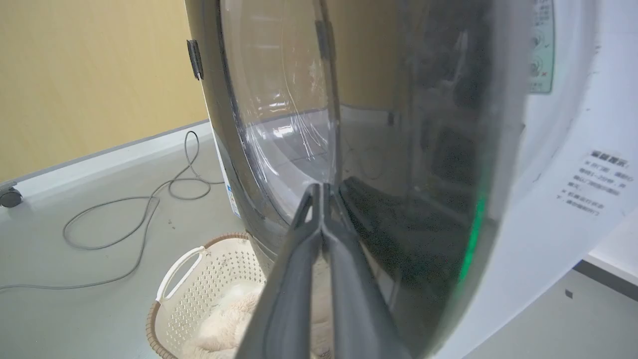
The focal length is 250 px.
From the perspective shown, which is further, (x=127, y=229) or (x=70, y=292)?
(x=127, y=229)

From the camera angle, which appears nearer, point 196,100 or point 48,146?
point 48,146

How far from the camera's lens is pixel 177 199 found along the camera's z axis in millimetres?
830

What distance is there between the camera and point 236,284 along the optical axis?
57.9cm

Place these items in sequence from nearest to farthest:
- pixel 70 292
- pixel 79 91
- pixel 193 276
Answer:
pixel 193 276 < pixel 70 292 < pixel 79 91

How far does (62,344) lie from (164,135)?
80.8cm

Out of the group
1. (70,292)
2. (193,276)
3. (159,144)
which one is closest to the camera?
(193,276)

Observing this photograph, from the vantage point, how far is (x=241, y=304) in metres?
0.436

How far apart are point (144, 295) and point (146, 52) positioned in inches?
32.49

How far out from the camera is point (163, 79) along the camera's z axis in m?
0.947

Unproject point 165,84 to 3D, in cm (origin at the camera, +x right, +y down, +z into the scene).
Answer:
(-61.1, -37.3, 95.9)

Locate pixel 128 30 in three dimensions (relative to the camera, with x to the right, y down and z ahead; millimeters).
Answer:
(-650, -505, 805)

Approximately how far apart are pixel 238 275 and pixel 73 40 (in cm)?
87.9

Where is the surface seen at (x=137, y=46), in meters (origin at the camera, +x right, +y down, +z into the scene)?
(-0.645, -0.469, 0.842)

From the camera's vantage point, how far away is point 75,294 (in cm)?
55.3

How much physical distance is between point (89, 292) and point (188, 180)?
17.49 inches

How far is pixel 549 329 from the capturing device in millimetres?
524

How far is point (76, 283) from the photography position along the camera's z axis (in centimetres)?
57.6

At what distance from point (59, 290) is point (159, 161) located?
57.0 centimetres

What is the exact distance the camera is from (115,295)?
0.560m

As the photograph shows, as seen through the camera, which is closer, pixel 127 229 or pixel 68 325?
pixel 68 325

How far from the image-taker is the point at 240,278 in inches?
22.81

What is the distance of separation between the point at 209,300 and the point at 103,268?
0.337 meters
